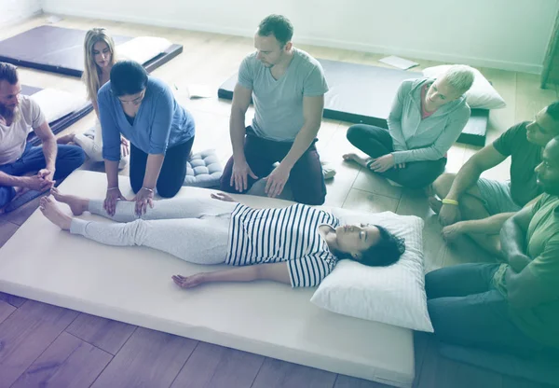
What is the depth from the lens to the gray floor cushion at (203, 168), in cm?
267.4
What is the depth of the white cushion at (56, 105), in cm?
314.5
